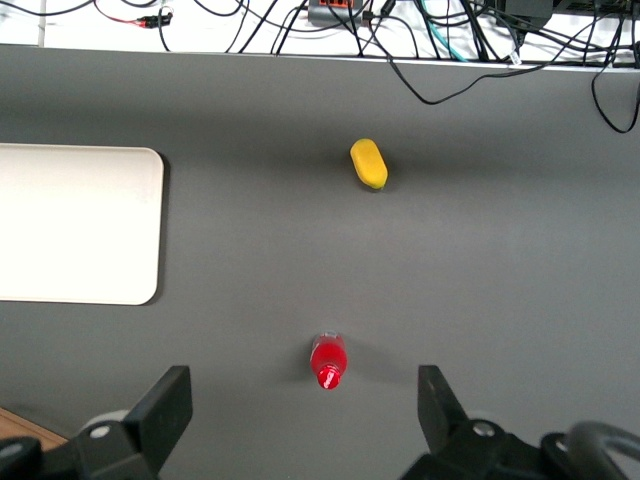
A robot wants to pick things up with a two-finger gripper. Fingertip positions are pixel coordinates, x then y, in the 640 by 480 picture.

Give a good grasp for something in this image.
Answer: [[298, 368], [358, 367]]

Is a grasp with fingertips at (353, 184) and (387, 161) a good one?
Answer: Yes

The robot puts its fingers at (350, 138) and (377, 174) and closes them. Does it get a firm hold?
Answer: No

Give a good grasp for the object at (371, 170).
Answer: [[345, 167], [389, 163]]

